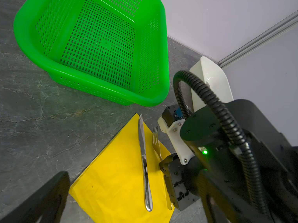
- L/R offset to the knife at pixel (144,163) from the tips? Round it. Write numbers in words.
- Three centimetres right.
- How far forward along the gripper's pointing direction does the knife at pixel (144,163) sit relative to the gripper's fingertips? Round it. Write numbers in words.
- Fourteen centimetres.
